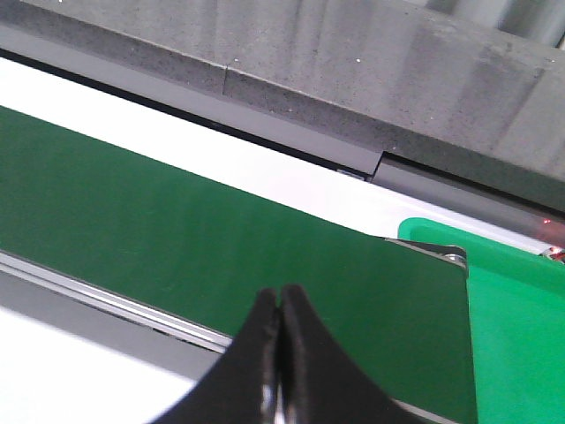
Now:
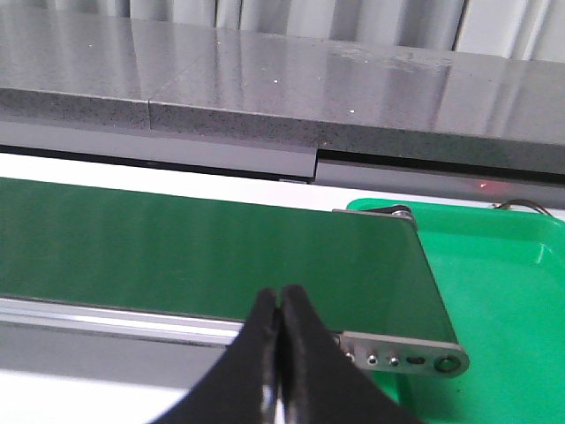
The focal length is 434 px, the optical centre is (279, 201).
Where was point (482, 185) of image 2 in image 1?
[545, 222]
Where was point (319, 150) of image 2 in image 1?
[385, 152]
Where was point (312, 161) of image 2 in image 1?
[375, 159]
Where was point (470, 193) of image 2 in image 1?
[532, 227]
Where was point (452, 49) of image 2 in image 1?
[557, 46]
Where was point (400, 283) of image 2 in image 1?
[437, 344]
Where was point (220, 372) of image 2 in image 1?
on the gripper
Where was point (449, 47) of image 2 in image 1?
[556, 41]
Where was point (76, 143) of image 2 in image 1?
[148, 90]
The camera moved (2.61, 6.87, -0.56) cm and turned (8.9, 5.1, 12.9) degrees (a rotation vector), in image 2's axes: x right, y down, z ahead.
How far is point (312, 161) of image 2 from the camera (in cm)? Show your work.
Match in image 1: (375, 159)
Lens distortion: small
Without the rotation = (375, 159) rotated by (-8.9, -5.1, -12.9) degrees = (331, 211)
Shift in y = 211 − 161 = 50 px
Pixels from centre = 211 − 201 = 10 px
Depth = (focal length × move down − pixels from centre × move ahead) ÷ shift = (434 × 6.87 − 10 × (-0.56)) ÷ 50 = (2981.58 − (-5.6)) ÷ 50 = 2987.18 ÷ 50 = 59.7 cm
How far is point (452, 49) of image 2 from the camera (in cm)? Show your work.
Match in image 1: (557, 46)
Lens distortion: small
Without the rotation = (557, 46) rotated by (-8.9, -5.1, -12.9) degrees = (464, 76)
Shift in y = 76 − 49 = 27 px
Pixels from centre = 76 − 201 = -125 px
Depth = (focal length × move down − pixels from centre × move ahead) ÷ shift = (434 × 6.87 − (-125) × (-0.56)) ÷ 27 = (2981.58 − 70) ÷ 27 = 2911.58 ÷ 27 = 107.8 cm
